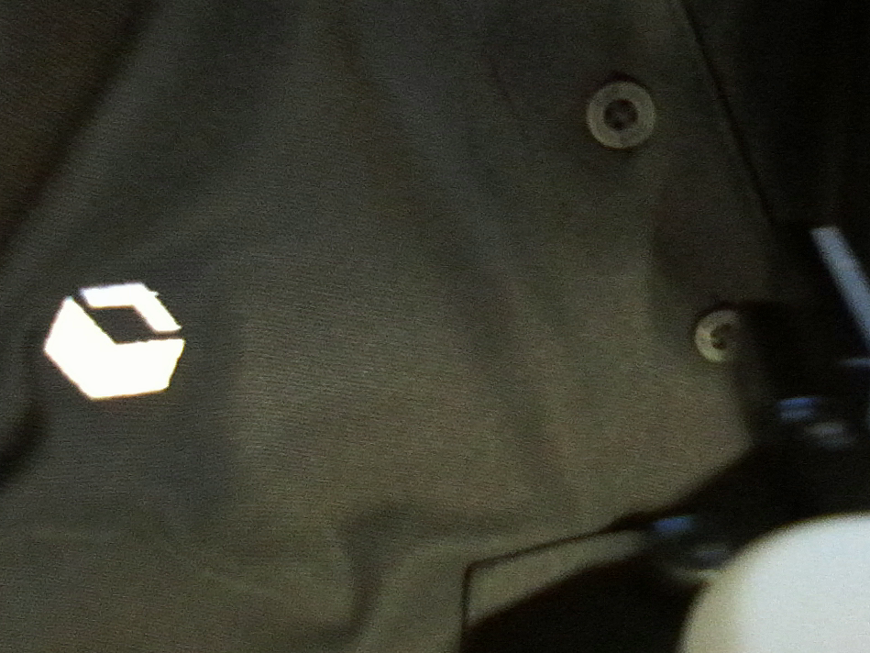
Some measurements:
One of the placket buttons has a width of 12 millimetres.
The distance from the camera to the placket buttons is 171 millimetres.
